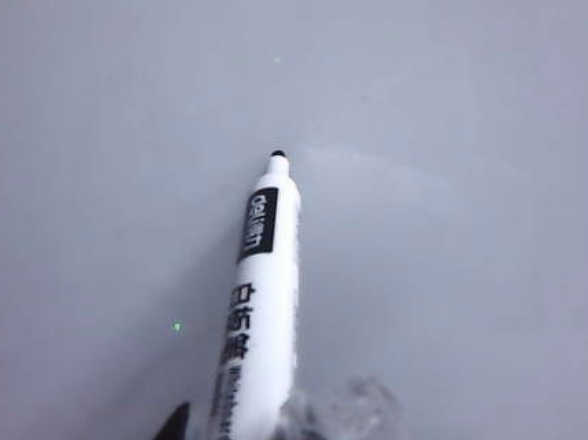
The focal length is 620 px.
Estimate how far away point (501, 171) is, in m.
0.178
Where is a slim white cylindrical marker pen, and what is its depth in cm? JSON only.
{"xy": [258, 358], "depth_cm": 11.3}
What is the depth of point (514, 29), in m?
0.174
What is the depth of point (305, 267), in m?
0.197
